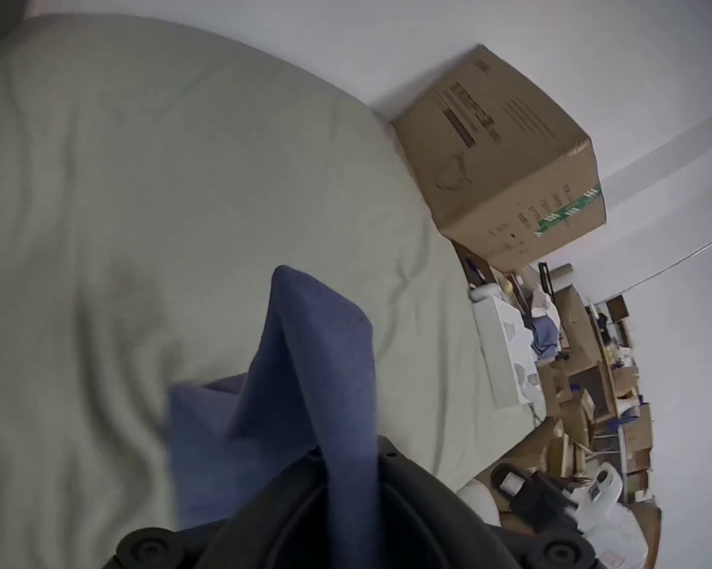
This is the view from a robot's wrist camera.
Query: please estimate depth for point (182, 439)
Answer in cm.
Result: 18.6
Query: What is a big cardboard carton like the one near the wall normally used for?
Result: It is normally used for packing, storing or shipping goods.
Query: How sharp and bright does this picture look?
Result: Rather dim and soft, with some blur
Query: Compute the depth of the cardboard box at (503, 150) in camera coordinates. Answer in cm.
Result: 65.7
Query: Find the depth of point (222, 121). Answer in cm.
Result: 41.5
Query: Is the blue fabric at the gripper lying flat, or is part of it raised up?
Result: Part of it is raised up
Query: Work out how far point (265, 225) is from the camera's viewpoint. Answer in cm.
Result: 37.3
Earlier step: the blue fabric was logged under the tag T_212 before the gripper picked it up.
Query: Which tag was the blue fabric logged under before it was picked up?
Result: The blue fabric was logged under the tag T_212.
